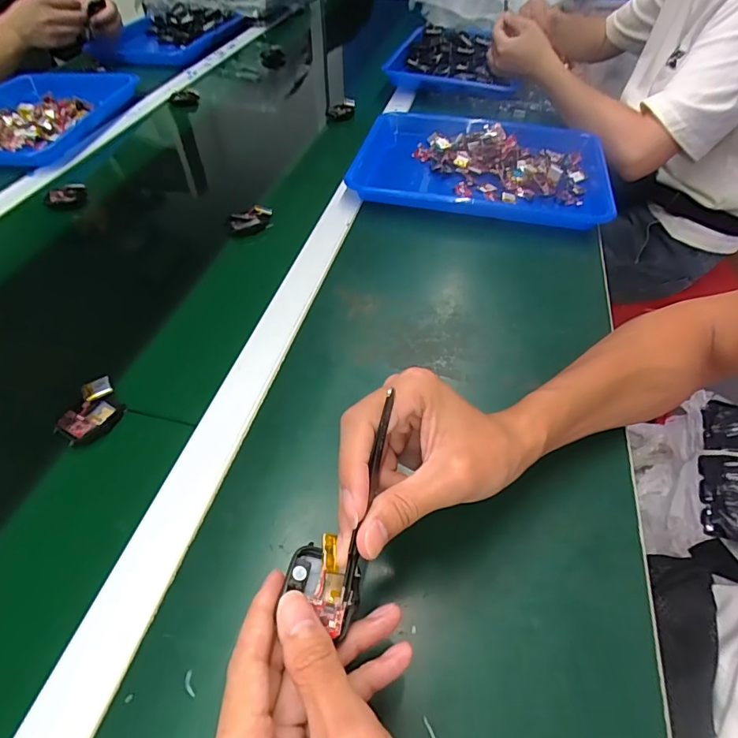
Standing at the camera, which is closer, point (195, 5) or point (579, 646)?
point (579, 646)

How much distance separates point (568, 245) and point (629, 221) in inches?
15.58

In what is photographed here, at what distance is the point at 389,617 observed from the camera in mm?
229

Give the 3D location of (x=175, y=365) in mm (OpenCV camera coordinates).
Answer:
(-299, -5, 694)

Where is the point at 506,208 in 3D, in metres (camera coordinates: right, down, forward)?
(0.167, -0.195, 0.545)

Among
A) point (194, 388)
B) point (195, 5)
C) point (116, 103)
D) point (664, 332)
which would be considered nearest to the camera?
point (664, 332)

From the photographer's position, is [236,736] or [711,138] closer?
[236,736]

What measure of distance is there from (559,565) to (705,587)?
203mm

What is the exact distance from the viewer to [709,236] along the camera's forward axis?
2.600 ft

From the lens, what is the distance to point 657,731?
245 millimetres

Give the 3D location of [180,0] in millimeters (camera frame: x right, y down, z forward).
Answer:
(-461, -899, 1096)

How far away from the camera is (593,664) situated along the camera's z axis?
263mm

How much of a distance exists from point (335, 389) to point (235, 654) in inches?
8.86

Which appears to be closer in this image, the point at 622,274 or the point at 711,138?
the point at 711,138

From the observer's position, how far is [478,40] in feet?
3.00

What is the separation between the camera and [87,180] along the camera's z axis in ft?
3.97

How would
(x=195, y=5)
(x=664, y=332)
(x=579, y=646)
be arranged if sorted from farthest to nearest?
(x=195, y=5)
(x=664, y=332)
(x=579, y=646)

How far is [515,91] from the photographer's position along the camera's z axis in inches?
30.92

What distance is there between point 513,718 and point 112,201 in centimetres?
147.4

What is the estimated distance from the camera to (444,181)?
0.61 meters

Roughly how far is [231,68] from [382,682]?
4.516 ft

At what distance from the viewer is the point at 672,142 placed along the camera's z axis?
24.98 inches
